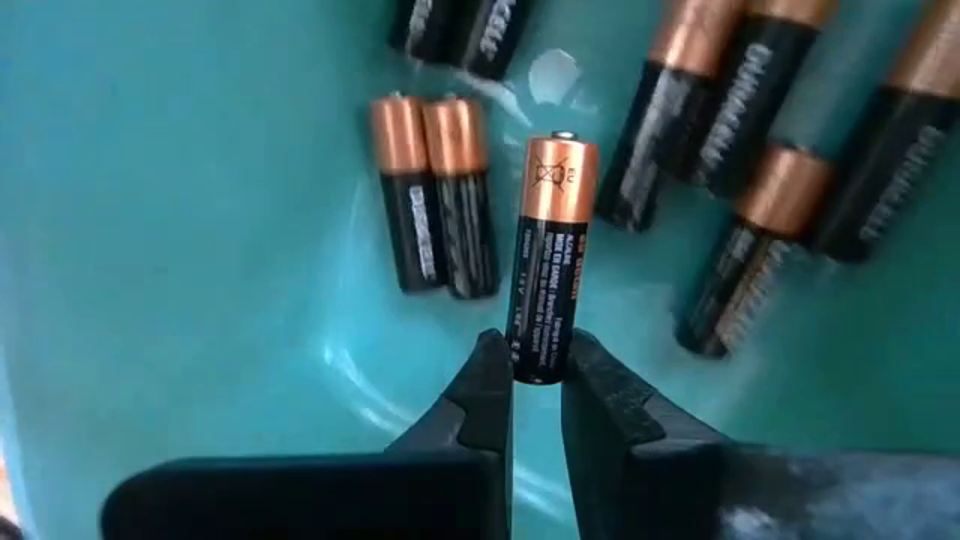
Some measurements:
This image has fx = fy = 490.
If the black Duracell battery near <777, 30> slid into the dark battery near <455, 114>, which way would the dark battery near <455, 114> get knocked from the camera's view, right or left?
left
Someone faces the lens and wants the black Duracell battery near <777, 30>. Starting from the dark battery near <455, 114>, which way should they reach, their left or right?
left
